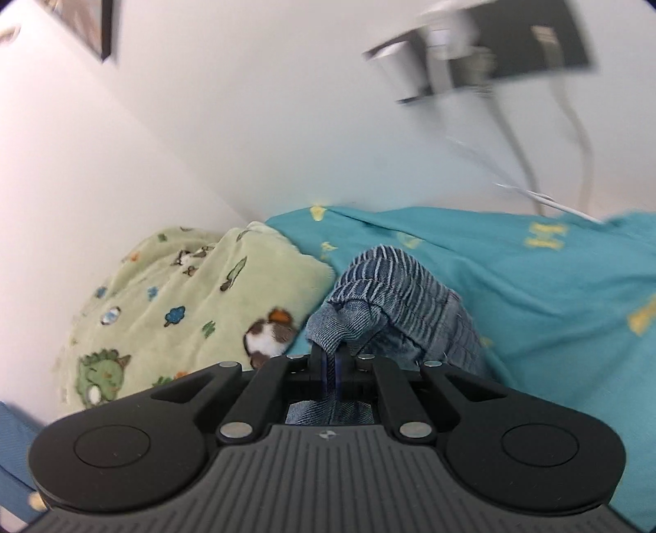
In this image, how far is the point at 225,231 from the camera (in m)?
1.150

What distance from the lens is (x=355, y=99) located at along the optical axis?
38.3 centimetres

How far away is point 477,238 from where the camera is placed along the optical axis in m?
0.338

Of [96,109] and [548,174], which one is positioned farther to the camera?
[96,109]

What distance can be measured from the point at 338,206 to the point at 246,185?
1.210 feet

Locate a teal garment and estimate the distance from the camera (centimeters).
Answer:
(533, 295), 24.6 centimeters

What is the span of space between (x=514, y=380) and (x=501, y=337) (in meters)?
0.046

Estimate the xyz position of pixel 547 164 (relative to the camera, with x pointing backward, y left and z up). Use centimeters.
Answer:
(-28.1, -26.1, 12.2)

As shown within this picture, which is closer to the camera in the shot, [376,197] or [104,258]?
[376,197]

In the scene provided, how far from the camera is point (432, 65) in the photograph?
0.858ft

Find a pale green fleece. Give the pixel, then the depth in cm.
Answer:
(172, 303), 60.3 cm

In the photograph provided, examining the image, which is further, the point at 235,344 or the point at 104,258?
the point at 104,258

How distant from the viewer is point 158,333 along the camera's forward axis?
54.7 centimetres

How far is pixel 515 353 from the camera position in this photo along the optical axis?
0.774 ft

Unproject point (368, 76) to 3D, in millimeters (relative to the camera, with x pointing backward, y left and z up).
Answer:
(-336, -51, 243)

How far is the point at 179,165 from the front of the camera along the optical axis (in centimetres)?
101.0

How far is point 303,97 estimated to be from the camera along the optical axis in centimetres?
43.4

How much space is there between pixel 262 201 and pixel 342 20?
2.251ft

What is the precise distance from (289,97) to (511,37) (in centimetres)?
35.8
